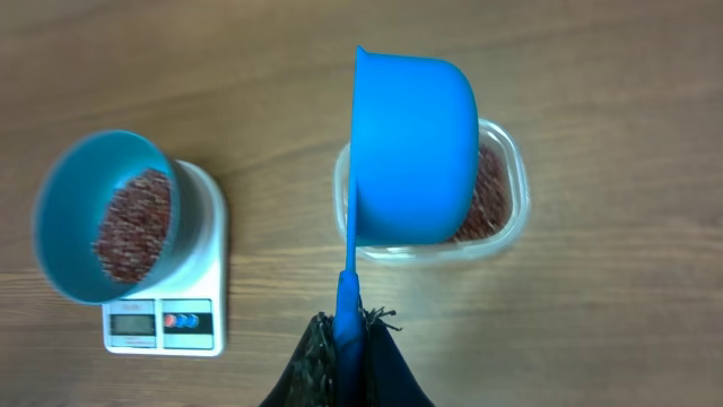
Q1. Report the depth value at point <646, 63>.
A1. It's 35.1 cm away.

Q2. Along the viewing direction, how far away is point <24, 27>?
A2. About 57.0 cm from the camera.

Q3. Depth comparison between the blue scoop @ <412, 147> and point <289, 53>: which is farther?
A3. Point <289, 53> is farther.

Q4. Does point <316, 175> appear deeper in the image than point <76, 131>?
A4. No

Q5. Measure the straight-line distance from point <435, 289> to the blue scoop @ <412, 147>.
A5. About 26.5 cm apart.

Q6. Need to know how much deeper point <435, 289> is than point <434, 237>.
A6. 21.8 cm, approximately.

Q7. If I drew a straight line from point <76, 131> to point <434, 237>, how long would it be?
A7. 57.2 cm or so.

